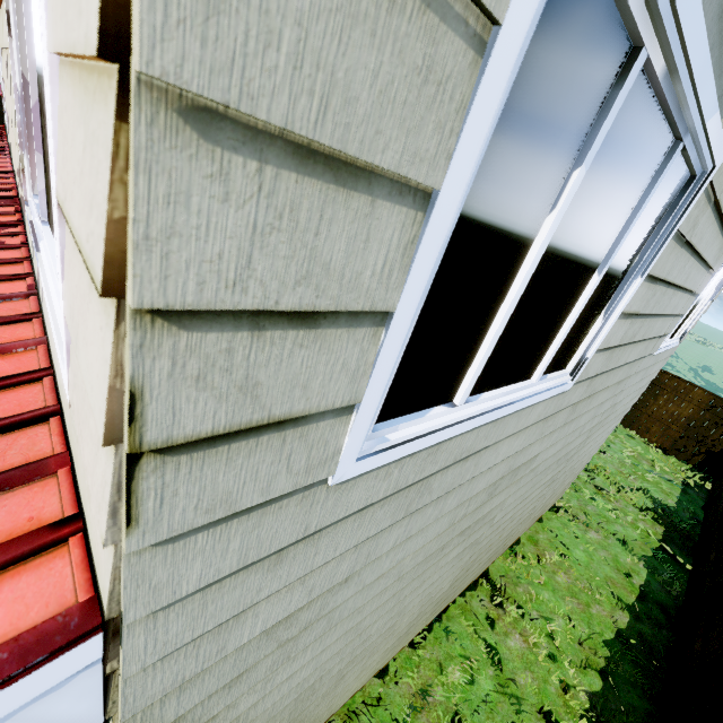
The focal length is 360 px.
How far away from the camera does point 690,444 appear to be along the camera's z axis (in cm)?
1189

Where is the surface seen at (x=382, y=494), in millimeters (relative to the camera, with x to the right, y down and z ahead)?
(76, 480, 1308)

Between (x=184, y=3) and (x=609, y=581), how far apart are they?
8816mm

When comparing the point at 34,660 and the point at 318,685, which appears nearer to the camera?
the point at 34,660

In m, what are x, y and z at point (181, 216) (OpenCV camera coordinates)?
(-0.22, -0.18, 0.44)

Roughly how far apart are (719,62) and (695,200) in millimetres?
879

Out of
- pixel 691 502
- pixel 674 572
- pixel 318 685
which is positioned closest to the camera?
pixel 318 685

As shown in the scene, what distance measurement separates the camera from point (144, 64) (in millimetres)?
348

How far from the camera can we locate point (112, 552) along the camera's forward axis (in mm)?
699

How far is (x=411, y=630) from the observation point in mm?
3879

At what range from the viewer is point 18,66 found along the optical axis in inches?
71.6

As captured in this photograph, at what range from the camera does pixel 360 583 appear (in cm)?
175

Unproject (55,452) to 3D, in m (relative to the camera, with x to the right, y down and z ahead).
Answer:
(-0.89, 0.27, 1.06)

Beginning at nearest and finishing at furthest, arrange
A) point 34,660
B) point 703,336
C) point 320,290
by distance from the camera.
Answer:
point 320,290 → point 34,660 → point 703,336

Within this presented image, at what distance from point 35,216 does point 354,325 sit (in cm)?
212

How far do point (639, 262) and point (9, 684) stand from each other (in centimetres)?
276

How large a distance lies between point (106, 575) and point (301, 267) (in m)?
0.75

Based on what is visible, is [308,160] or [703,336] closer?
[308,160]

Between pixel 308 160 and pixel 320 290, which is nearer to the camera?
pixel 308 160

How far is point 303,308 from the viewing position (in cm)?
63

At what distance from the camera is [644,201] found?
1.51 m

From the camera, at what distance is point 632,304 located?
87.4 inches

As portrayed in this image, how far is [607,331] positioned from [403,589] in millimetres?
2138
